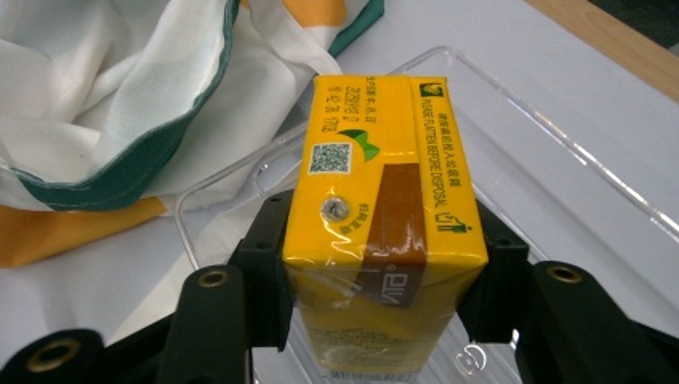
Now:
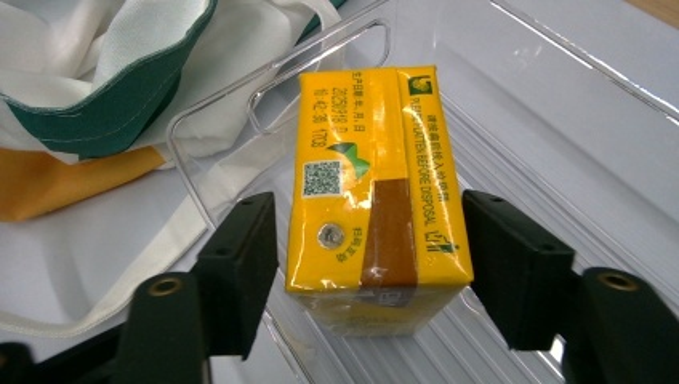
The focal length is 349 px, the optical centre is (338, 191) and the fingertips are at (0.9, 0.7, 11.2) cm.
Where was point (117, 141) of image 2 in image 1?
[123, 201]
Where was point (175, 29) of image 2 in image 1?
[183, 89]
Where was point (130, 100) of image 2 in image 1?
[138, 166]
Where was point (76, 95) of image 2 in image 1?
[80, 143]
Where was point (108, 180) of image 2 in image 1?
[109, 225]
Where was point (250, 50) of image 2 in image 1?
[255, 106]
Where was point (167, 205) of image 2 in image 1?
[168, 253]
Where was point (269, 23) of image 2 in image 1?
[275, 78]
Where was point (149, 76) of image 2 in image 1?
[157, 143]
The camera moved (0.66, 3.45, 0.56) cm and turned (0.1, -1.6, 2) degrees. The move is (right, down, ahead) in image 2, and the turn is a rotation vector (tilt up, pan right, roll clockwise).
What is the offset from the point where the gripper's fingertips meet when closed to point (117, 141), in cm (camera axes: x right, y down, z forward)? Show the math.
Match in image 1: (123, 201)
Lens distortion: small
Corrected for the turn = (123, 201) rotated by (-0.1, 1.6, -2) degrees = (137, 209)
Parallax in y = 209 - 141 = 68 px
Pixels from centre = 209 - 191 = 18 px
Depth = (focal length * move down - pixels from centre * move ahead) / parallax = (349 * 3.45 - 18 * 0.56) / 68 = (1204.05 - 10.08) / 68 = 1193.97 / 68 = 17.6 cm
Right of the camera = (x - centre x) * depth / focal length = (117 - 338) * 17.6 / 349 = -11.1 cm
Down from the camera = (y - centre y) * depth / focal length = (141 - 191) * 17.6 / 349 = -2.5 cm
From the fingertips = (right, down, depth) - fingertips = (-11.1, -2.5, 17.6) - (0.9, 0.7, 11.2) = (-12.0, -3.2, 6.4) cm
Is that point where the fingertips would close? no
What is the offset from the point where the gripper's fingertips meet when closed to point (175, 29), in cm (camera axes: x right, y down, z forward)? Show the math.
Match in image 1: (183, 89)
Lens distortion: small
Corrected for the turn = (183, 89) rotated by (-0.1, 1.6, -2) degrees = (191, 96)
Parallax in y = 96 - 29 = 67 px
Pixels from centre = 96 - 191 = -95 px
Depth = (focal length * move down - pixels from centre * move ahead) / parallax = (349 * 3.45 - (-95) * 0.56) / 67 = (1204.05 - (-53.2)) / 67 = 1257.25 / 67 = 18.8 cm
Right of the camera = (x - centre x) * depth / focal length = (175 - 338) * 18.8 / 349 = -8.8 cm
Down from the camera = (y - centre y) * depth / focal length = (29 - 191) * 18.8 / 349 = -8.7 cm
From the fingertips = (right, down, depth) - fingertips = (-8.8, -8.7, 18.8) - (0.9, 0.7, 11.2) = (-9.7, -9.4, 7.6) cm
Is that point where the fingertips would close? no
